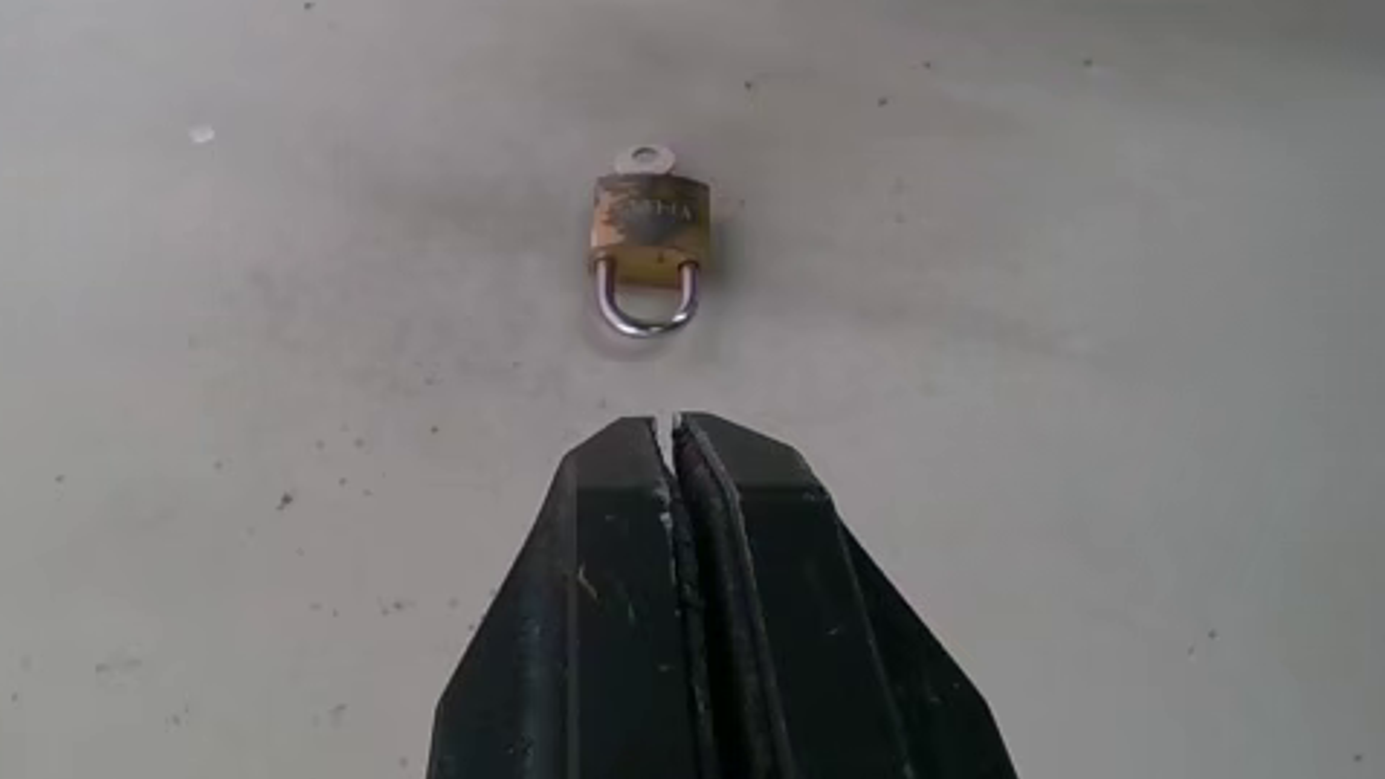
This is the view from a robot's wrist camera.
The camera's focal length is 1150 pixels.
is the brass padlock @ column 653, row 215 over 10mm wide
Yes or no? yes
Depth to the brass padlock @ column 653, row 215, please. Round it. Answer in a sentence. The brass padlock @ column 653, row 215 appears at a camera distance of 22cm.
